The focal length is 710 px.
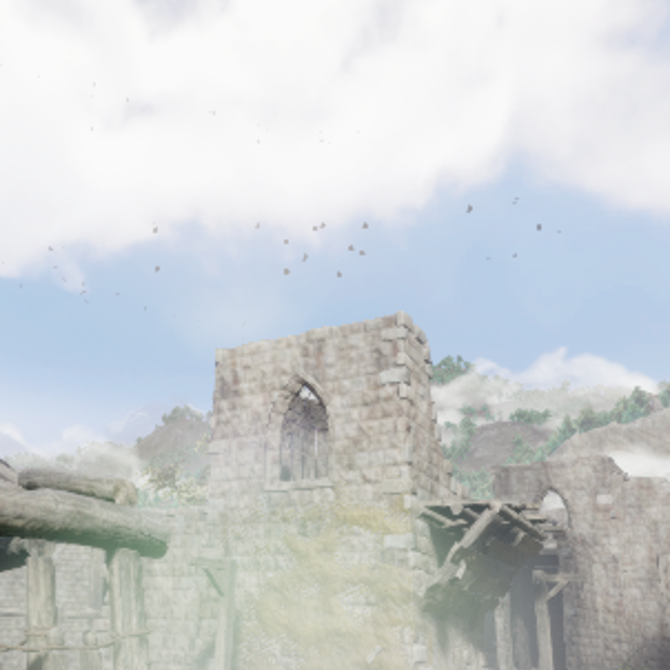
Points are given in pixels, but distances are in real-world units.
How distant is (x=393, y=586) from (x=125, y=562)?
976 cm

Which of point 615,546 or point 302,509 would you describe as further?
point 615,546

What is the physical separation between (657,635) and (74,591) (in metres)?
27.2

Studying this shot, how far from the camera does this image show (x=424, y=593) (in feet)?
53.1

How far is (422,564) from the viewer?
683 inches

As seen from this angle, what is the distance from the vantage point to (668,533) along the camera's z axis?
36.5 meters

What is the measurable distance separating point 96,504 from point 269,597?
1082 cm

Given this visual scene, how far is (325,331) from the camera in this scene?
2013 centimetres

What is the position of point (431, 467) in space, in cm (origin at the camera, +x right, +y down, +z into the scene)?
(244, 364, 1926)

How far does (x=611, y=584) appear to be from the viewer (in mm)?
36523

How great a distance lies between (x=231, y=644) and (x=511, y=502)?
24.3ft

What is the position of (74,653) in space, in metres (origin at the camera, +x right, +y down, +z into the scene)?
(-10.05, 12.32, 25.34)

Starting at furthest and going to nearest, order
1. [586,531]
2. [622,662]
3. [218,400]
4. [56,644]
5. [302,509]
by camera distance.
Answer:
[586,531] > [622,662] > [218,400] > [302,509] > [56,644]

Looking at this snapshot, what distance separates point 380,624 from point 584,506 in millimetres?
25109

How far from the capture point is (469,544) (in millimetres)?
16963

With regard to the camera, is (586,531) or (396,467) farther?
(586,531)

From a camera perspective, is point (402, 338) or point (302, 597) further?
point (402, 338)

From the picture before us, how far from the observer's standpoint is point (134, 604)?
800 cm

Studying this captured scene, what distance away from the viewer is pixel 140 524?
27.9ft

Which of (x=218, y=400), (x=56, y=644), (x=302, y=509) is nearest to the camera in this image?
(x=56, y=644)

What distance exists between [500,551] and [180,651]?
948 cm

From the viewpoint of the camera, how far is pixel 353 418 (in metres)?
18.7

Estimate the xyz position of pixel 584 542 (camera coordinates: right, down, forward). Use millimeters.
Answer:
(12075, 10538, 36556)
